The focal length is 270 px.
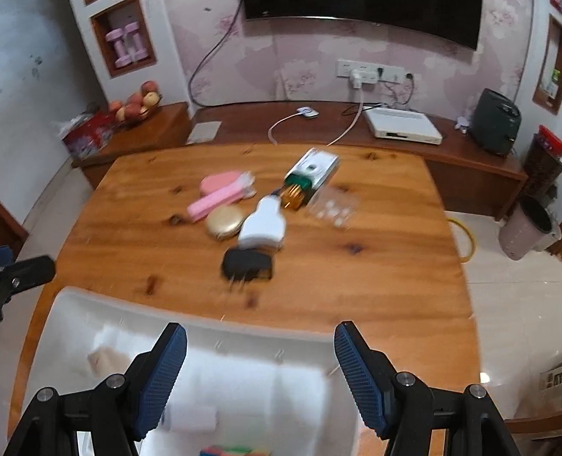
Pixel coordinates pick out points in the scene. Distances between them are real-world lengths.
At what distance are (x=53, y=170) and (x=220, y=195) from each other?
88.37 inches

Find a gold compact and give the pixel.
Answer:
(225, 221)

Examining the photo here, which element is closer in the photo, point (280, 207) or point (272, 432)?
point (272, 432)

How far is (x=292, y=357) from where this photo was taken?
24.4 centimetres

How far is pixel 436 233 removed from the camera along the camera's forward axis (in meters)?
0.348

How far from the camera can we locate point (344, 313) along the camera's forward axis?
0.281 metres

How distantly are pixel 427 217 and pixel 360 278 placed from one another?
16.4 centimetres

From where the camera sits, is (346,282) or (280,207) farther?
(280,207)

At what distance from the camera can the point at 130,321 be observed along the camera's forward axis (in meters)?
0.251

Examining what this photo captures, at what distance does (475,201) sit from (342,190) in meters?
1.208

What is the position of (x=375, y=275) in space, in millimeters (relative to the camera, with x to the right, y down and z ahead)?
(117, 56, 310)

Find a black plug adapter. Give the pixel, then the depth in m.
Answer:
[247,267], 0.296 m

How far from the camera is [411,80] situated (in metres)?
1.067

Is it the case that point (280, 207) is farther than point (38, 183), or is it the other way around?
point (38, 183)

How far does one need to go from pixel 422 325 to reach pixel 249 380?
0.674 ft

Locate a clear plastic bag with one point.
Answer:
(333, 209)

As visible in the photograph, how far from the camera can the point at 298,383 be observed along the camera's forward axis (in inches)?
9.16

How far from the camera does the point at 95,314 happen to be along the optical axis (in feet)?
0.850

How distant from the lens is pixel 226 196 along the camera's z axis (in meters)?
0.376

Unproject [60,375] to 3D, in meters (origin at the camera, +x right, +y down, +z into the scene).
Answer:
(-0.251, 0.162, 0.188)

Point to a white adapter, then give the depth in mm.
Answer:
(264, 222), 339 mm

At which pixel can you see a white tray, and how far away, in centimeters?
(55,340), 19.5 centimeters

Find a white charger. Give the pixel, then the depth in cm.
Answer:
(191, 418), 19.3 cm
